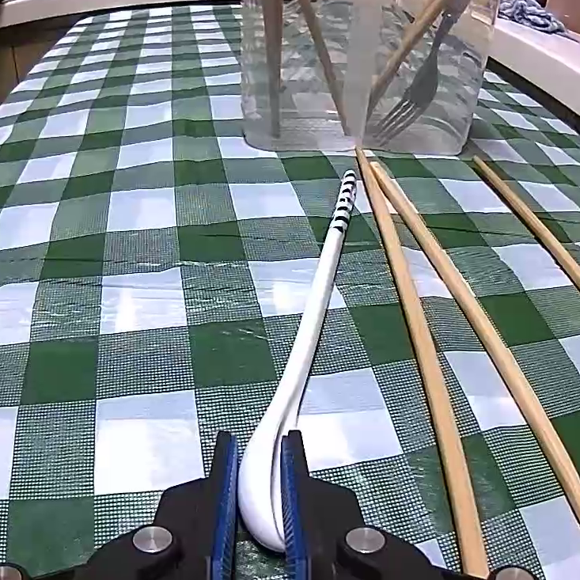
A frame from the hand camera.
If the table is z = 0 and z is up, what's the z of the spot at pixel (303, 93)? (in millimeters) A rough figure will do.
Its height is 32mm.
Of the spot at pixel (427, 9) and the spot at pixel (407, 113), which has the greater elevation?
The spot at pixel (427, 9) is higher.
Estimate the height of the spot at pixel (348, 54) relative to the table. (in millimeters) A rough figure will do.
It's 56mm up.
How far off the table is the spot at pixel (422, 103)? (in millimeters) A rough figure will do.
It's 30mm up.
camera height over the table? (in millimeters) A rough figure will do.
It's 122mm up.
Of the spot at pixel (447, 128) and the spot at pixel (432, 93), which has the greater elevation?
It's the spot at pixel (432, 93).
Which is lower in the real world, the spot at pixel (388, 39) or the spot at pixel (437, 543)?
The spot at pixel (437, 543) is lower.
